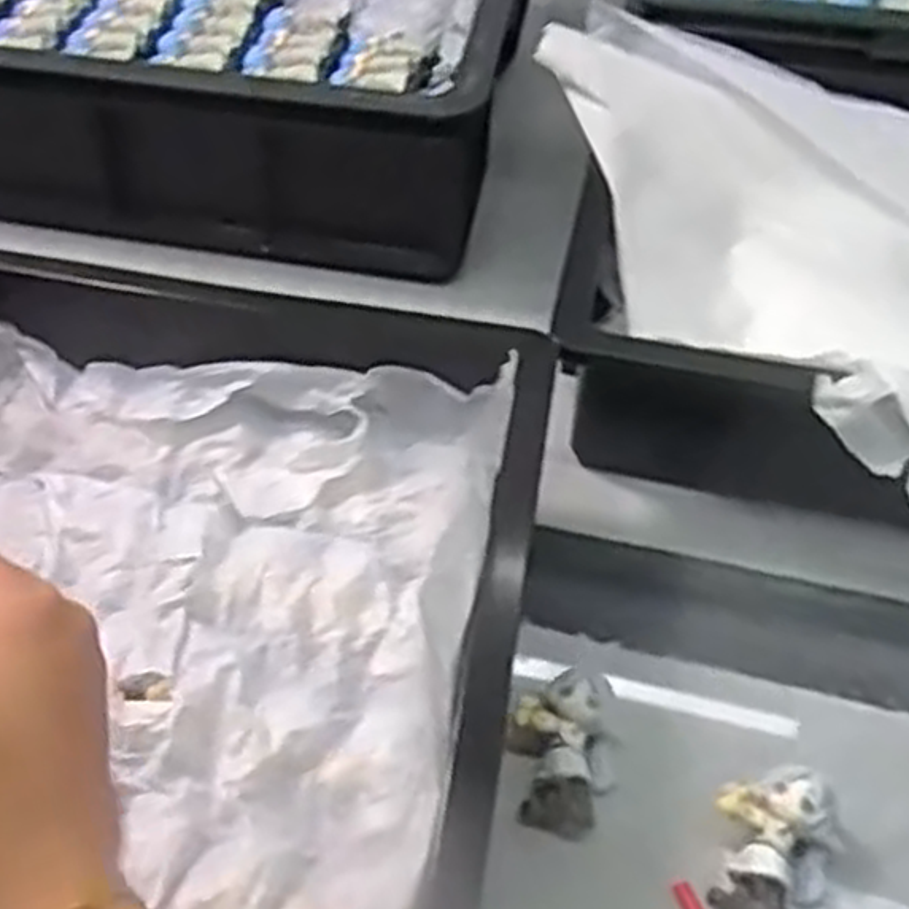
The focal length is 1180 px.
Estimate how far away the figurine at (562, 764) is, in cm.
46.4
